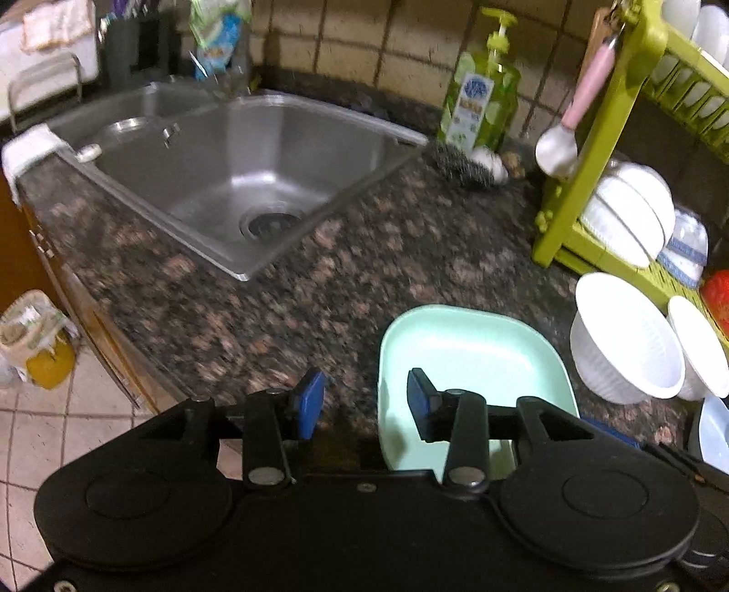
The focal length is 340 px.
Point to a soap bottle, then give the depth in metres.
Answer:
[482, 109], 0.434 metres

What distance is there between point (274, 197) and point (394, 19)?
17.37 inches

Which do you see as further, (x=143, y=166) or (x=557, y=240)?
(x=143, y=166)

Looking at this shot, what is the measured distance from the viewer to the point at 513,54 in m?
0.425

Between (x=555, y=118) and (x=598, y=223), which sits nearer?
(x=598, y=223)

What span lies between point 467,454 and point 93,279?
287 mm

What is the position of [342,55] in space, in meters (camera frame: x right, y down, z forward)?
(-0.052, -0.489, 0.564)

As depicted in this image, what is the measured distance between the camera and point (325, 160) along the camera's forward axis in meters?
0.626

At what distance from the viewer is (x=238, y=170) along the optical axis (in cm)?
65.8

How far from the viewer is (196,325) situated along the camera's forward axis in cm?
20.6

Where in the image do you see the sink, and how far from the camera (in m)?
(237,181), 0.665 m

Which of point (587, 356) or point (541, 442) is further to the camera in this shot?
point (587, 356)

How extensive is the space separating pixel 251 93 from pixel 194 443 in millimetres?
744

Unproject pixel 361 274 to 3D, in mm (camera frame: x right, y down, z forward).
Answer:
(-6, -18, 270)

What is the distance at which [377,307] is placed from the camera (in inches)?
9.76

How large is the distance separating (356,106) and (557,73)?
1.248 feet

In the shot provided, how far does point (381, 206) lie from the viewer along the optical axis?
1.144 ft

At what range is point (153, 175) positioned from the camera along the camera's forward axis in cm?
48.2

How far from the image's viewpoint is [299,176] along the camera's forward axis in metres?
0.672
